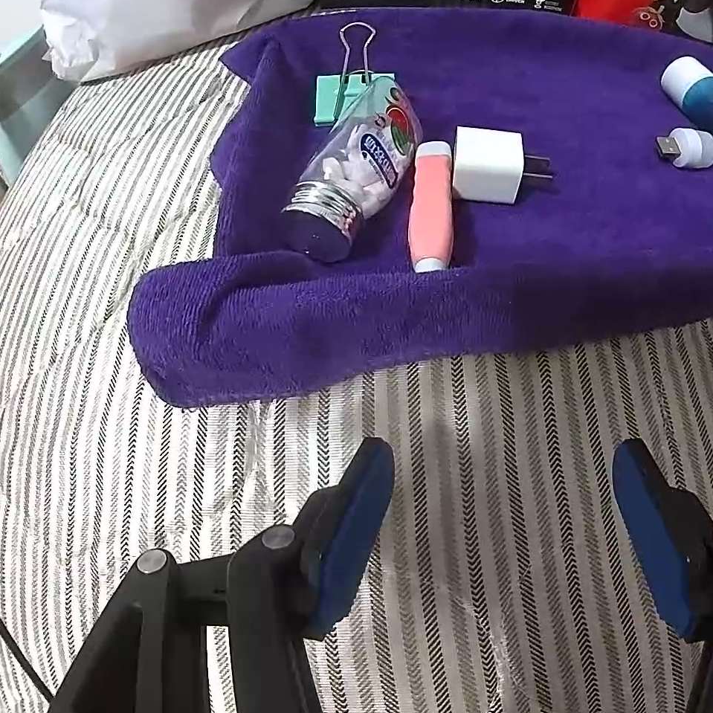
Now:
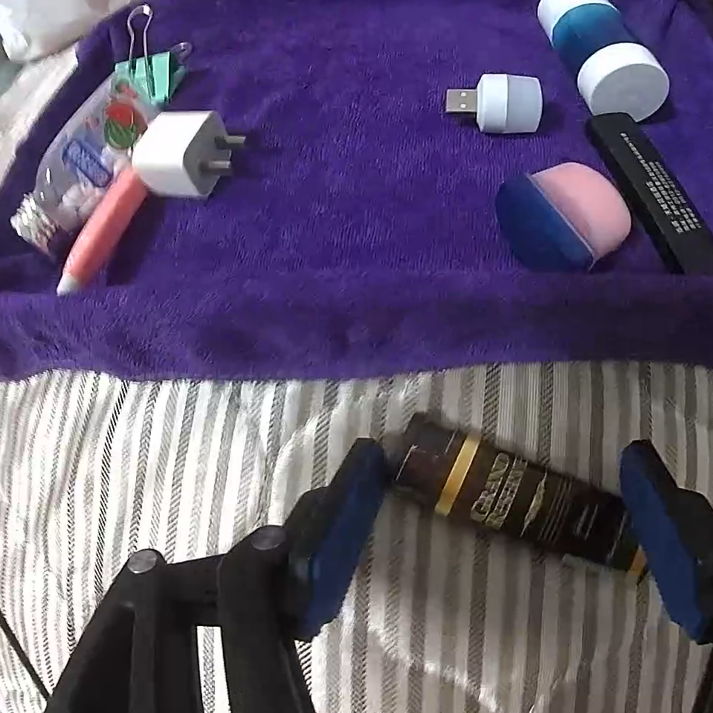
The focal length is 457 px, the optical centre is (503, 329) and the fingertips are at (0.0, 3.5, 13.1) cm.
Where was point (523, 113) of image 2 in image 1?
[708, 156]
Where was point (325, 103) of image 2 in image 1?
[567, 140]
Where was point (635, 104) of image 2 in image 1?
out of view
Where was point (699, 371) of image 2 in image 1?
out of view
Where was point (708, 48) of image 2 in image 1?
out of view
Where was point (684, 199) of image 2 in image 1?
out of view
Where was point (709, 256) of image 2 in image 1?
out of view
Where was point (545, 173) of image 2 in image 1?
out of view
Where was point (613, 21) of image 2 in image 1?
out of view
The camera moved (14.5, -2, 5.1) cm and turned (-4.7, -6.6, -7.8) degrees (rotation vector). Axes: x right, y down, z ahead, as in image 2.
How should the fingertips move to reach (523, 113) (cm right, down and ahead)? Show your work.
Match in image 1: (708, 156)
Lens distortion: too large to triangulate
Depth ≈ 15.2 cm
Right of the camera ≈ 0.7 cm
Down from the camera ≈ -7.8 cm
Offset = (right, down, depth) - fingertips = (0.7, -7.8, 15.2) - (0.0, 3.5, 13.1) = (0.7, -11.3, 2.1) cm
Between the fingers? no
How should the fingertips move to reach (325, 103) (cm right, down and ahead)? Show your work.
Match in image 1: (567, 140)
Lens distortion: too large to triangulate
Depth ≈ 16.2 cm
Right of the camera ≈ -7.4 cm
Down from the camera ≈ -9.3 cm
Offset = (right, down, depth) - fingertips = (-7.4, -9.3, 16.2) - (0.0, 3.5, 13.1) = (-7.4, -12.8, 3.1) cm
Between the fingers? no
